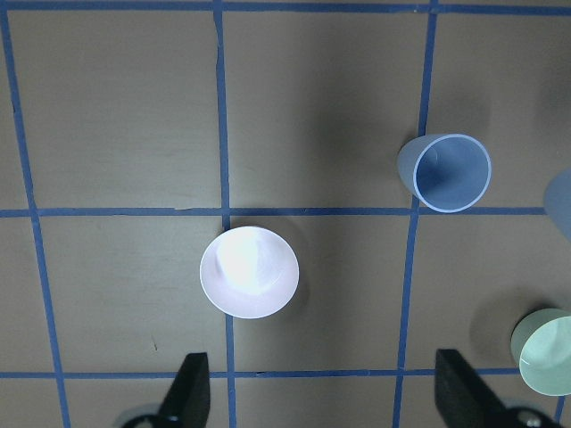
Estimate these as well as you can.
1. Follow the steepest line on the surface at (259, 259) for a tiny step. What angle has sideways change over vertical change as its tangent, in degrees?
87°.
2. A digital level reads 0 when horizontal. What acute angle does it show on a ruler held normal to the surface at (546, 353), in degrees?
60°.
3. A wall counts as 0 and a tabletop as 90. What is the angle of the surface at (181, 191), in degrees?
90°.
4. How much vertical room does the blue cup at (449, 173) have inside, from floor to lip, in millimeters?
88 mm.
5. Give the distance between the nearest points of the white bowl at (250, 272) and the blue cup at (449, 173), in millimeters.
151 mm.
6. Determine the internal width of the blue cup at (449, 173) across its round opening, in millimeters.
74 mm.
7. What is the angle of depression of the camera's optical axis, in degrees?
73°.
